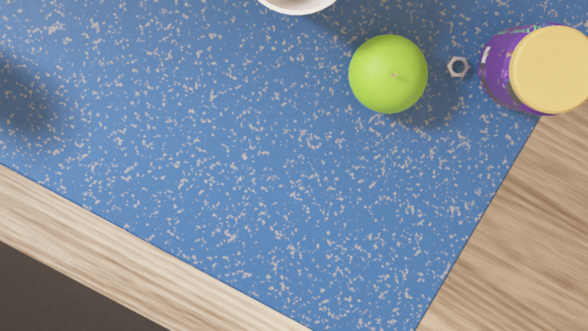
Q: Report the point-to-point distance between the nut at x=464, y=69 and the jar at x=536, y=68. Measure in meters. Round it.
A: 0.10
Q: In terms of distance to the camera, which is greater: the jar at x=536, y=68 or the nut at x=464, y=69?
A: nut
Q: please estimate depth for the surface at x=81, y=317
Measure in meters. Round it.
A: 1.25
Q: How far is it from the surface at x=573, y=83 over to the surface at x=155, y=130? Measure in meters. Round it.
A: 0.33
Q: How far into the scene is the surface at x=36, y=264, counting from the camera? Measure in meters. Round it.
A: 1.36
